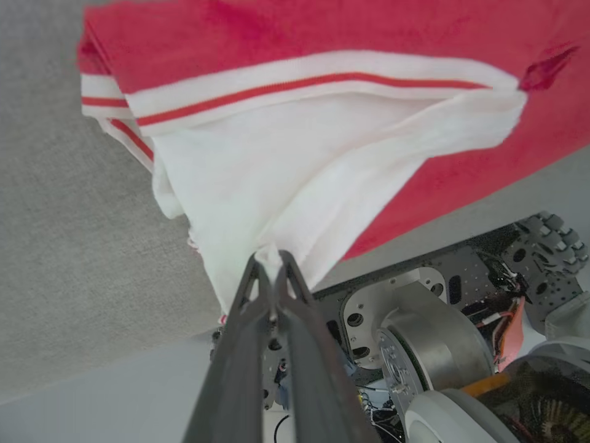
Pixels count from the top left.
What is the direct line distance between the white sleeve fabric at (282, 178) and the cloth at (236, 181)? Answer in meters.
0.019 m
how far the surface at (383, 167) from the surface at (114, 273)
Answer in meters.
0.157 m
Depth estimate for the white sleeve fabric at (282, 178), please. Answer in meters.
0.126 m
Tell me the distance from the viewpoint to the cloth at (236, 181). Answer in meters.
0.123 m
